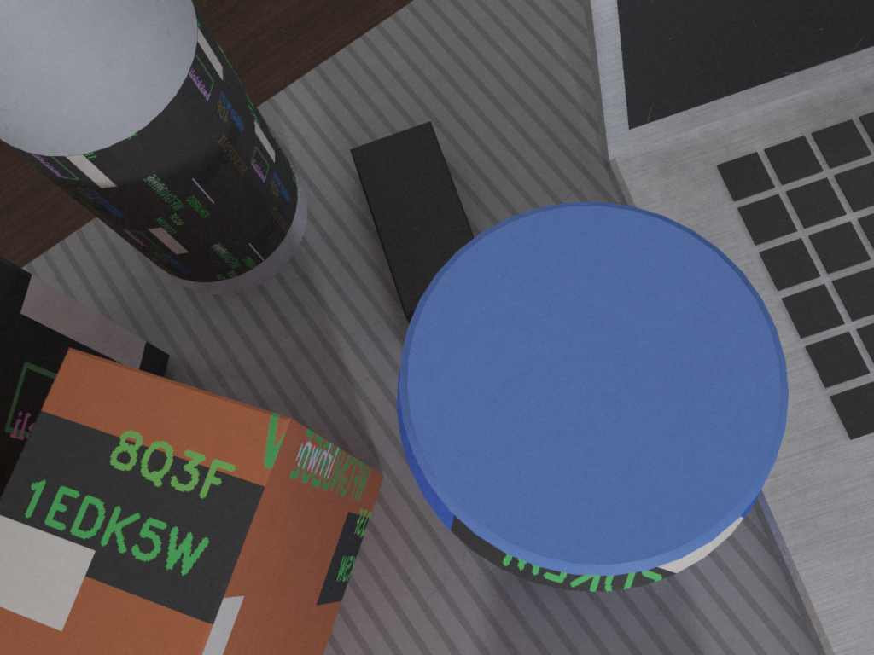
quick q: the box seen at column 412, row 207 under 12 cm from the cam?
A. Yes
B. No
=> B
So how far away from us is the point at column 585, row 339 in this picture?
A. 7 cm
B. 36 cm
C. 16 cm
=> C
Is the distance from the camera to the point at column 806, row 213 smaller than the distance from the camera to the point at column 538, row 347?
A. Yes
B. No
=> B
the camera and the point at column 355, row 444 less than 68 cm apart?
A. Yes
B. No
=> A
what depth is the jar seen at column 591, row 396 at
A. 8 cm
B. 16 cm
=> B
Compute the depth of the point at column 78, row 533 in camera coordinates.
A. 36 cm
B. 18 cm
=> B
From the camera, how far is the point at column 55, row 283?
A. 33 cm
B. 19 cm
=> A
